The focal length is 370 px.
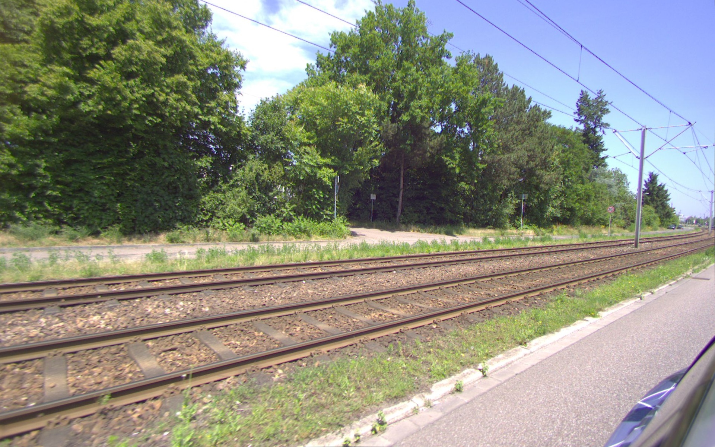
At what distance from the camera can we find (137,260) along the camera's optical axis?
405 inches

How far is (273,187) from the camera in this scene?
859 inches

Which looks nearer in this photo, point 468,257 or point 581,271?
point 581,271

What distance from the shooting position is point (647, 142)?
22.8 metres

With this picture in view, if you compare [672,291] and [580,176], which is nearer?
[672,291]

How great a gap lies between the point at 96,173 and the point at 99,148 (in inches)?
38.3

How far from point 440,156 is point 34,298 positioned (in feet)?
84.2

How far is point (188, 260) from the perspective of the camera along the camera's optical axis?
9604 mm

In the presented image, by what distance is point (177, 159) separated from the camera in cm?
1584

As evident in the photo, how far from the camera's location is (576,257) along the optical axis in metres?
15.2

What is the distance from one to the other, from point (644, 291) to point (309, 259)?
8064 millimetres

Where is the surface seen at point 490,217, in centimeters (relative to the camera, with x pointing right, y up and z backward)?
(1280, 12, -3428)

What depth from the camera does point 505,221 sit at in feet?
114

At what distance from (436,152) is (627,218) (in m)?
53.0

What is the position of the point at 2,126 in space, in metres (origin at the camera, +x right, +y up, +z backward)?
(-11.66, 2.98, -12.32)

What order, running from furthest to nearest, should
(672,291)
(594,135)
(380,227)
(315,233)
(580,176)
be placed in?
(594,135) → (580,176) → (380,227) → (315,233) → (672,291)

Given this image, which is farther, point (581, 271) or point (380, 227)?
point (380, 227)

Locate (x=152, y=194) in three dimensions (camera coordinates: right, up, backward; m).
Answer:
(-8.27, 0.98, -15.24)

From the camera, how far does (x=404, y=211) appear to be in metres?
32.6

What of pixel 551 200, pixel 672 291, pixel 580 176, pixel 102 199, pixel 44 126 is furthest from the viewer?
pixel 580 176

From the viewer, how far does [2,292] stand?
19.9 ft

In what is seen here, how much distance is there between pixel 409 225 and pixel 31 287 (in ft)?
88.4

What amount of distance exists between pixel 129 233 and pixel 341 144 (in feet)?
38.1
